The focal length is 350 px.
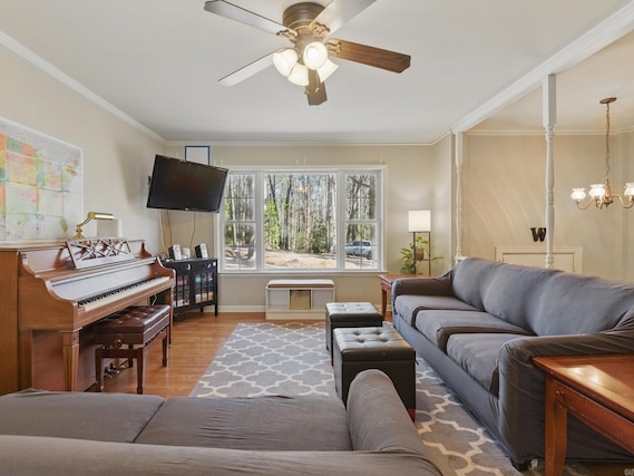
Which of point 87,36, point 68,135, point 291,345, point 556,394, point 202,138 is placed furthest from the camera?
point 202,138

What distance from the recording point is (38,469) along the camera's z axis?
2.14 feet

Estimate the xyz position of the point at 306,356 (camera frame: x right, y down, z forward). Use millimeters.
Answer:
(-102, 1140, 3338)

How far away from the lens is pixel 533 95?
351 cm

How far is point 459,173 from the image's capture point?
4534mm

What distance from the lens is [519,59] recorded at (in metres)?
2.76

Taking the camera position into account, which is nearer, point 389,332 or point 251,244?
point 389,332

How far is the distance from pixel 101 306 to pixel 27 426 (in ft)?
3.88

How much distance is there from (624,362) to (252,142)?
181 inches

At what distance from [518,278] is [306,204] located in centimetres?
314

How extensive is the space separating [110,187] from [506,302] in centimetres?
395

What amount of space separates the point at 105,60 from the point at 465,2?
8.36ft

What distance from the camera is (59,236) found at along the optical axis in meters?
2.83

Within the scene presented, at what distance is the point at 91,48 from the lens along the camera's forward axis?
2423 mm

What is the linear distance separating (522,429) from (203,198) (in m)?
4.08

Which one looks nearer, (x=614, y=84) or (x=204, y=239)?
(x=614, y=84)

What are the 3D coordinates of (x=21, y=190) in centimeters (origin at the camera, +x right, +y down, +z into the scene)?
(-214, -35, 242)

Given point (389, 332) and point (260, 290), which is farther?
point (260, 290)

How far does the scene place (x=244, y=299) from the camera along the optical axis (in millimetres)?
5123

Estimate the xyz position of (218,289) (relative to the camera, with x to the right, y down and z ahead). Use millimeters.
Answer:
(-1464, 763, 5088)

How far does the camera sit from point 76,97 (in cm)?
304

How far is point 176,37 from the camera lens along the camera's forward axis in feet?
7.59

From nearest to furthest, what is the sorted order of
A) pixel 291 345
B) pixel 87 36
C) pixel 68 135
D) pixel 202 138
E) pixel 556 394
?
pixel 556 394, pixel 87 36, pixel 68 135, pixel 291 345, pixel 202 138
